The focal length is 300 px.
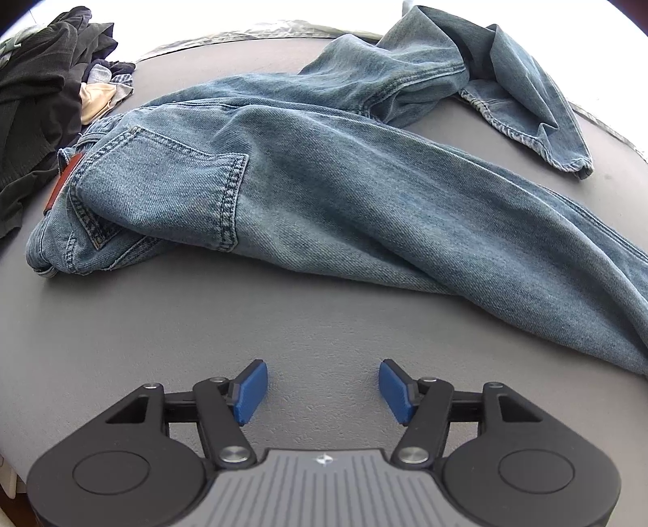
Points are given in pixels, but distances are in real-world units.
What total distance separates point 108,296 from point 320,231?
0.171m

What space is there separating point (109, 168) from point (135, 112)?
0.090 m

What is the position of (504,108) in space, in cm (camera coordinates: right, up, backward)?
(23.0, 23.9, -27.7)

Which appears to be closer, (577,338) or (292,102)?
(577,338)

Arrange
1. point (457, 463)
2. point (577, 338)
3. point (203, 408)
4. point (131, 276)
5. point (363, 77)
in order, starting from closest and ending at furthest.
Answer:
1. point (457, 463)
2. point (203, 408)
3. point (577, 338)
4. point (131, 276)
5. point (363, 77)

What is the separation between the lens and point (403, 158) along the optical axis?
0.174 m

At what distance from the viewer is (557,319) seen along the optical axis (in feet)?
0.486

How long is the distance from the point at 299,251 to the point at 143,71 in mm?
619

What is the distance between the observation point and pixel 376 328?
172mm

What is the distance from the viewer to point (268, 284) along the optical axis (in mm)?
186

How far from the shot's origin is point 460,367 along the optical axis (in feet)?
0.524

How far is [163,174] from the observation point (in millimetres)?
180

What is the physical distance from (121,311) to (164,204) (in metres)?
0.085

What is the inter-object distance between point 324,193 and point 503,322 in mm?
141

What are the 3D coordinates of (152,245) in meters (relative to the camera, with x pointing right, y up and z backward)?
(-0.127, 0.037, -0.195)

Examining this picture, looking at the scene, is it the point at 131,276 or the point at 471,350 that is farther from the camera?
the point at 131,276

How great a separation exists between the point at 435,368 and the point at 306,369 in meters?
0.074

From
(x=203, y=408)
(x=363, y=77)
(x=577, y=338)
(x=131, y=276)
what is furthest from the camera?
(x=363, y=77)

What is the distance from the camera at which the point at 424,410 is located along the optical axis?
0.264 feet

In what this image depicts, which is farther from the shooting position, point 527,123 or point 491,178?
point 527,123

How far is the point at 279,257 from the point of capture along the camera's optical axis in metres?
0.175

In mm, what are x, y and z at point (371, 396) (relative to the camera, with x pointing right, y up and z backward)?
(26, -54, -155)

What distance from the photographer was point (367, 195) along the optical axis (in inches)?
6.66
